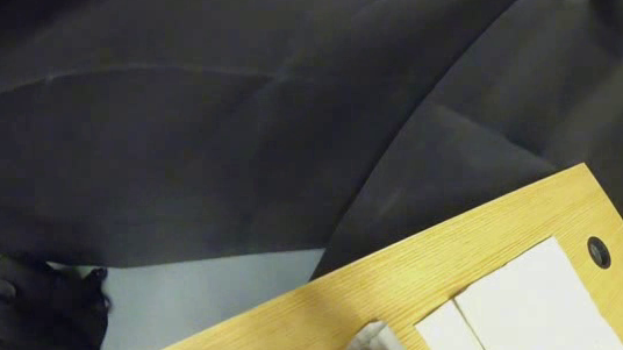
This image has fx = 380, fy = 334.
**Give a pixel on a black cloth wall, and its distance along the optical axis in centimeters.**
<242, 56>, 43.1 cm

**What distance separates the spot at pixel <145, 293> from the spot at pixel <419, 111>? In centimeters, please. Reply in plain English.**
Going straight from the spot at pixel <145, 293> to the spot at pixel <419, 111> covers 82.6 cm.

